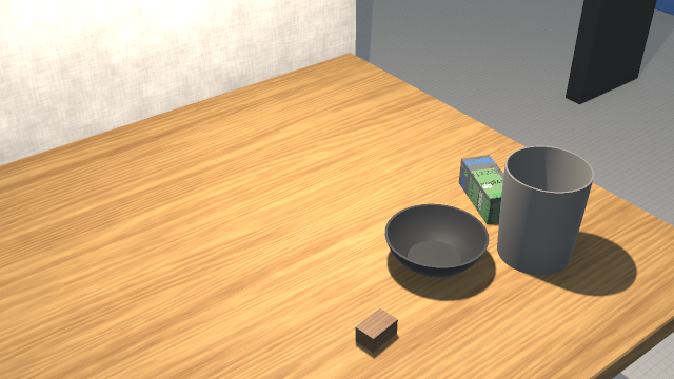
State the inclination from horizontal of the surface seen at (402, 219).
65 deg
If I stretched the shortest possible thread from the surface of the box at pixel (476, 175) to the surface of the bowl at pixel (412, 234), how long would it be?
4.0 centimeters
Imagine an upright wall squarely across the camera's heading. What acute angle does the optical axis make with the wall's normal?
35 deg
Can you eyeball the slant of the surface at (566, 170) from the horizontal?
88 deg
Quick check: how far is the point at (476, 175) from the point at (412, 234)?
12.4 centimeters
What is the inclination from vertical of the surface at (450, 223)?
33 deg
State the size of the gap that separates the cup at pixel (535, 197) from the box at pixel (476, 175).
1.7 centimeters
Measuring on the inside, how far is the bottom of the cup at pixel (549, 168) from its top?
11.2 centimeters
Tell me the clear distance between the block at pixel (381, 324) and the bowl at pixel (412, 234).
6.5 centimeters
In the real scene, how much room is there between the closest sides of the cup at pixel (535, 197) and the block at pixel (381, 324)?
17.1 centimeters
